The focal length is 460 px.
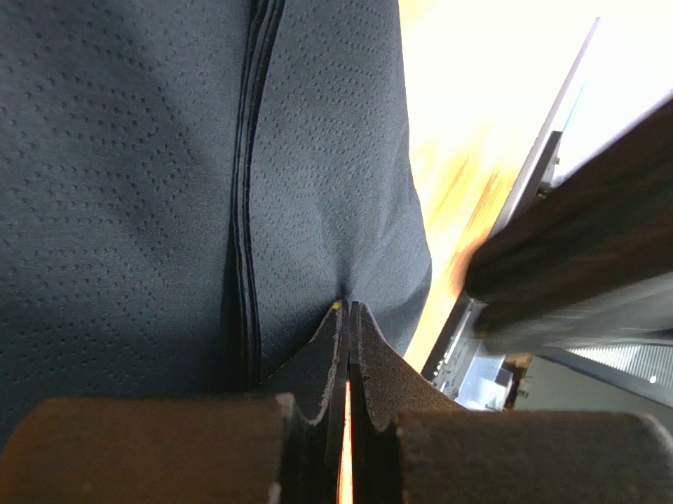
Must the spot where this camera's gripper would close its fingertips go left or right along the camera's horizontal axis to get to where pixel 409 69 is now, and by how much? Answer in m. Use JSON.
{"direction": "right", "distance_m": 0.019}

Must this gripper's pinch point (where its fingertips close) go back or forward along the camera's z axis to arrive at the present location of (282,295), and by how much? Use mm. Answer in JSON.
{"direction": "back", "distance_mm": 32}

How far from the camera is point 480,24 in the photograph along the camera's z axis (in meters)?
0.186

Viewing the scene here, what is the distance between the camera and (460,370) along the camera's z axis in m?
0.404

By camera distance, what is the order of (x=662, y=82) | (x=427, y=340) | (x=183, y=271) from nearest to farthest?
1. (x=183, y=271)
2. (x=427, y=340)
3. (x=662, y=82)

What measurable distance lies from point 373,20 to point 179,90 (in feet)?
0.174

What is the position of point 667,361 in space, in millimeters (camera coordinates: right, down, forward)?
(2788, 924, 3699)

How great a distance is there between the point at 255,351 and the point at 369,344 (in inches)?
1.15

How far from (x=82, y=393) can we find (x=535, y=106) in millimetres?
374

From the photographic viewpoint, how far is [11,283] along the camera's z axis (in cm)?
6.3

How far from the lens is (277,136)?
0.320 ft

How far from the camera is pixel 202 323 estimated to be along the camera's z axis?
97 mm

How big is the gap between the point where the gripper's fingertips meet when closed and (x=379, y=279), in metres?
0.020

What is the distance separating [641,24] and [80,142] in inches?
27.62

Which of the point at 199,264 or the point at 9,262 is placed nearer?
the point at 9,262

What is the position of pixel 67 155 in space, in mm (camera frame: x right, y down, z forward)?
(-37, -13, 64)

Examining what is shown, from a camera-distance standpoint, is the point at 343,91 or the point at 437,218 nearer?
the point at 343,91

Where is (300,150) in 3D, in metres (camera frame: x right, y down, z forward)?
(-0.008, -0.023, 0.105)

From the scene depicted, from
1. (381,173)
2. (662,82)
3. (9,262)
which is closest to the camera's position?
(9,262)

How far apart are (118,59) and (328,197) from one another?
63 mm

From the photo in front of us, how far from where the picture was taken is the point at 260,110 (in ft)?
0.299

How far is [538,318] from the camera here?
6.3cm

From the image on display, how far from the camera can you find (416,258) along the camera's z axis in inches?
7.24

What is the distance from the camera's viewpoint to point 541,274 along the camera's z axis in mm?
68

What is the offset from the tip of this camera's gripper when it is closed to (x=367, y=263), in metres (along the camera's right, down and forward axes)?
(0.006, -0.017, 0.000)

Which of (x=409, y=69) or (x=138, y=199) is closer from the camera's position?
(x=138, y=199)
